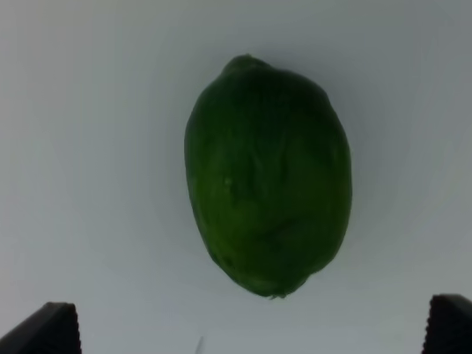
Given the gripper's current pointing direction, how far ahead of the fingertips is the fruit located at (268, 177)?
4.6 centimetres
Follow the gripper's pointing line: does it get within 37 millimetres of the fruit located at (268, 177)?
Yes
